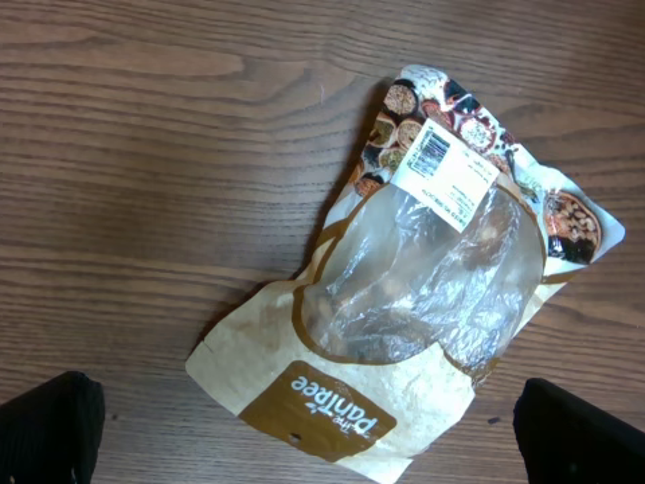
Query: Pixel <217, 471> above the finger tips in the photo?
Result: no
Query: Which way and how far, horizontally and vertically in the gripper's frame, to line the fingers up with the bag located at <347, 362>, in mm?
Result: right by 22 mm and down by 79 mm
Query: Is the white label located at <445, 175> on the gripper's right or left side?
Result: right
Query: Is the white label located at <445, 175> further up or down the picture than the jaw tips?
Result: up
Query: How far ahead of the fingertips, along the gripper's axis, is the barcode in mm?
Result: 144 mm
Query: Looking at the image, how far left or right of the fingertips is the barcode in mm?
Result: right by 63 mm
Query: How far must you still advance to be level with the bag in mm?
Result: 102 mm
